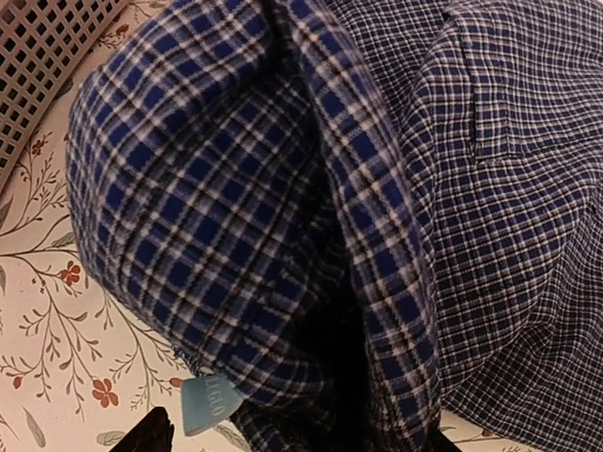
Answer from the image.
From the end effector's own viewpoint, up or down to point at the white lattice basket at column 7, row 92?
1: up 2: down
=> 1
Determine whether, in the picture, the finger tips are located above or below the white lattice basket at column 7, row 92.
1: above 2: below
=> 2
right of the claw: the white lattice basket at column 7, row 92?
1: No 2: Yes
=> 1
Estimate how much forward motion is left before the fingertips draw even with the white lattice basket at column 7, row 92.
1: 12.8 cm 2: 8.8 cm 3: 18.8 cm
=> 1
